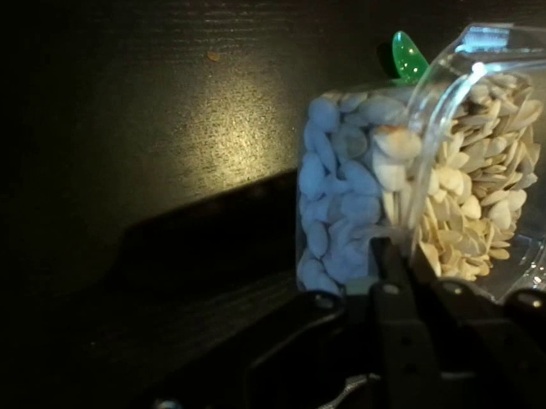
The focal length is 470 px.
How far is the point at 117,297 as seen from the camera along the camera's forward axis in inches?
9.73

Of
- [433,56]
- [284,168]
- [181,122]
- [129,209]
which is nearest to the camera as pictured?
[129,209]

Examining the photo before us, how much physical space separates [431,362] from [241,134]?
0.225 metres

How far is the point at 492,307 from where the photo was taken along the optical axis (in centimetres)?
11.7

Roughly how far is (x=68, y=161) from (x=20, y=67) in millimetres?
51

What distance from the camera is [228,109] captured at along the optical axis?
295mm

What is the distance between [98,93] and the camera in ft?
0.864

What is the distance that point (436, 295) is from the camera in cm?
12.2

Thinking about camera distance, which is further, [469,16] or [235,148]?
[469,16]

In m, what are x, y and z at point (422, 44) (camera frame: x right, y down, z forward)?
(0.123, -0.132, 0.384)

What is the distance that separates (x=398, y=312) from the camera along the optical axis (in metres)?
0.113

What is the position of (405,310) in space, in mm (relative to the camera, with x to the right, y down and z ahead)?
(33, 26, 114)

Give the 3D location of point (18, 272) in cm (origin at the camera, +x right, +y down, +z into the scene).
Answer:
(-11.9, 3.2, 23.1)

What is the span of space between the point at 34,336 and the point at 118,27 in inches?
6.67

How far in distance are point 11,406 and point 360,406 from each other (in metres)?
0.194

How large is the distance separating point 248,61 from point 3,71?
0.135 meters

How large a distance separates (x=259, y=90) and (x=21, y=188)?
14.7 cm

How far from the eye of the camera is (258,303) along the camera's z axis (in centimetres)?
27.9

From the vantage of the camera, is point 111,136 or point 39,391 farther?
point 111,136

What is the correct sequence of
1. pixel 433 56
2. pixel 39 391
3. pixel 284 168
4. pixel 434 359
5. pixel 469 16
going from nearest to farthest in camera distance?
pixel 434 359, pixel 39 391, pixel 284 168, pixel 433 56, pixel 469 16

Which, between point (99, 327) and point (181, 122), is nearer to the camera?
point (99, 327)

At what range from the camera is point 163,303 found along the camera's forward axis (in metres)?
0.256

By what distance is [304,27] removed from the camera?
0.332 meters
